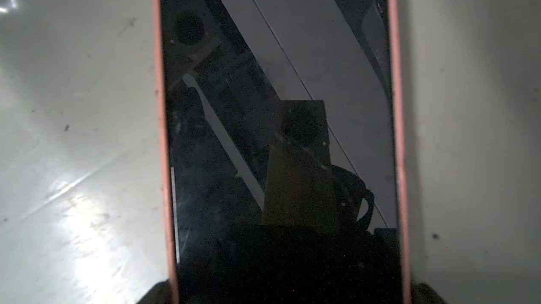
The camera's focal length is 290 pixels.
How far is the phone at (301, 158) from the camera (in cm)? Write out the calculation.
Actual size ~ 7.6 cm
Opposite edges: (163, 165), (403, 153)
Size in the image = sqrt((403 - 163)**2 + (165 - 153)**2) = 240 px
Distance from the camera = focal length * actual size / size in the image = 290 * 7.6 / 240 = 9.2 cm
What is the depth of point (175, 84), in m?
0.092
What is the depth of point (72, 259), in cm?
9.9
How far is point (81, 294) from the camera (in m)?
0.098
